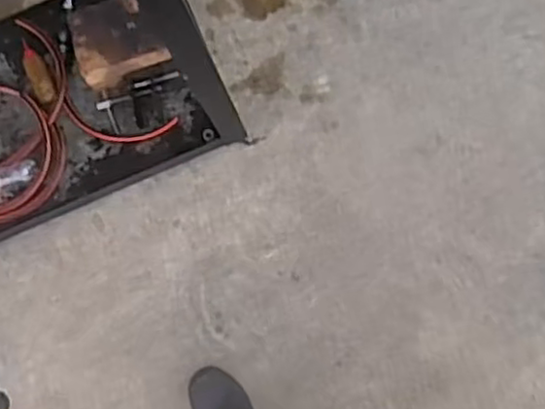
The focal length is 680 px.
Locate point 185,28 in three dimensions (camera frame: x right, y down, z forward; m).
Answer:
(-0.189, -0.383, 1.484)

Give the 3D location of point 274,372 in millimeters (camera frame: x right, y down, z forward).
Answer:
(5, 351, 1429)

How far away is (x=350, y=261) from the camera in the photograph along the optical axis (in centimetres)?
144.1

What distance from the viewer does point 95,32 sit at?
4.970 ft

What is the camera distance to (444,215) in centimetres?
142.8

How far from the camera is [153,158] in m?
1.48

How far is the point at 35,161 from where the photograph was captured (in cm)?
147.1

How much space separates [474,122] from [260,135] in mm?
466

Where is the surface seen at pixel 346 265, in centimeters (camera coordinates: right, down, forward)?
(15.8, 13.0, 144.2)

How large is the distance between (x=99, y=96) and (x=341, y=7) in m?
0.58

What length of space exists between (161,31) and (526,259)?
0.92 m

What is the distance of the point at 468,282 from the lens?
55.69 inches

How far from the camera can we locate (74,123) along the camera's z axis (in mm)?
1470

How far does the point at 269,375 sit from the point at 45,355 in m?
0.48

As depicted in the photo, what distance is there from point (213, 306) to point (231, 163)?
1.017ft

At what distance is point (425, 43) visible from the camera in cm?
146.4

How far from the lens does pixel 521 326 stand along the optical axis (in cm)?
139.8

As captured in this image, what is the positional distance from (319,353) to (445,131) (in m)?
0.55
